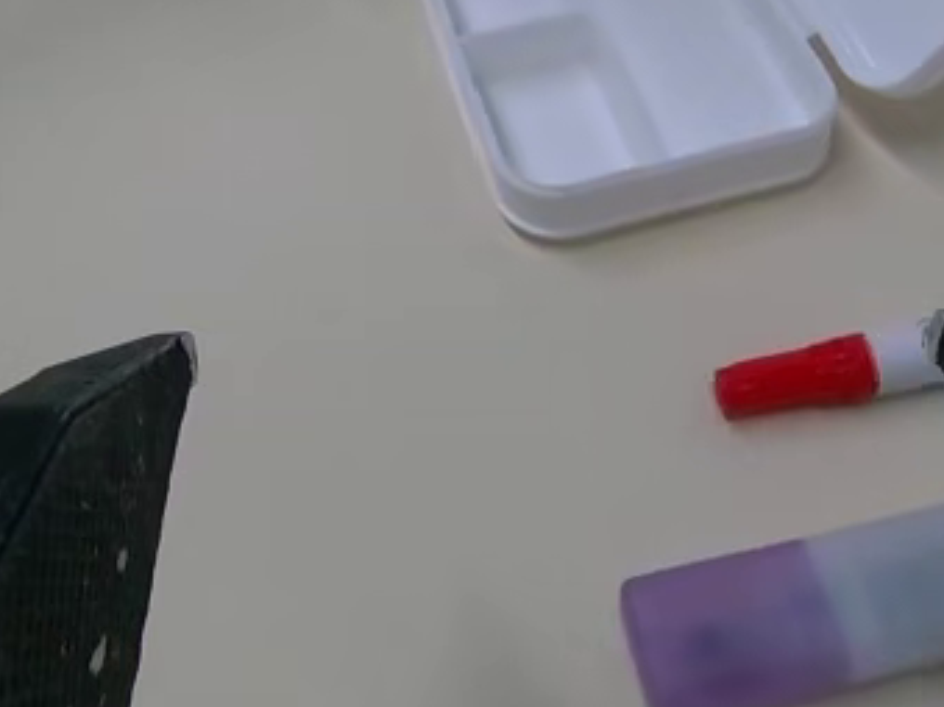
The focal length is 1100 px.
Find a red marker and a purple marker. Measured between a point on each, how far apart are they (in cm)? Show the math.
Red marker: pixel (861, 366), depth: about 23.4 cm
Purple marker: pixel (783, 624), depth: about 19.4 cm
Offset across the image: about 5.1 cm
Depth offset = 23.4 - 19.4 = 4.0 cm
Distance = sqrt(offset across the image^2 + depth offset^2) = sqrt(5.1^2 + 4.0^2) = 6.5 cm
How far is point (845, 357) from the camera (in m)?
0.234
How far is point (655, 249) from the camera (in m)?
0.271
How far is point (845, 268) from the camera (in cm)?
26.3
